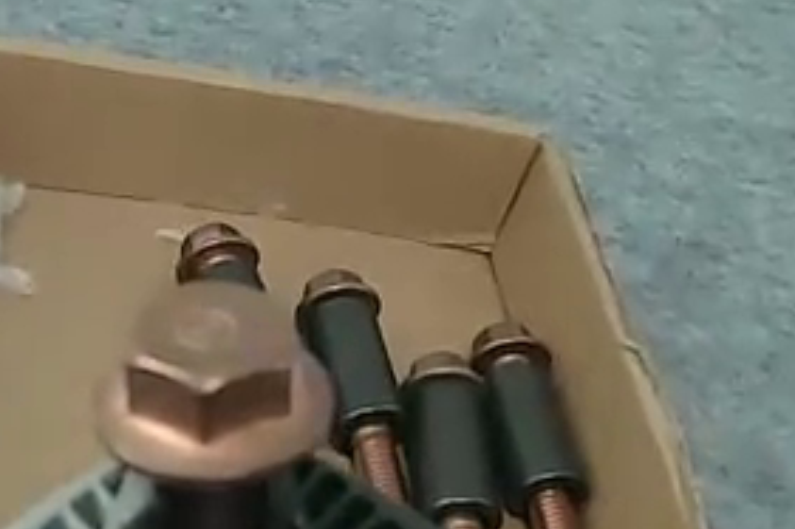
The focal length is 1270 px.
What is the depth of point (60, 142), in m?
0.32
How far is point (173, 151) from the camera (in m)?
0.33
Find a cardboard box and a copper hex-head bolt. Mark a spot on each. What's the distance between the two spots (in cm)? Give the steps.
Cardboard box: pixel (459, 213), depth: about 34.6 cm
Copper hex-head bolt: pixel (547, 476), depth: about 27.9 cm
Gap in the image plane: about 6.2 cm
Depth gap = 34.6 - 27.9 = 6.7 cm
Distance = sqrt(gap in the image plane^2 + depth gap^2) = sqrt(6.2^2 + 6.7^2) = 9.1 cm
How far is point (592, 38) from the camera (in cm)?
46.4
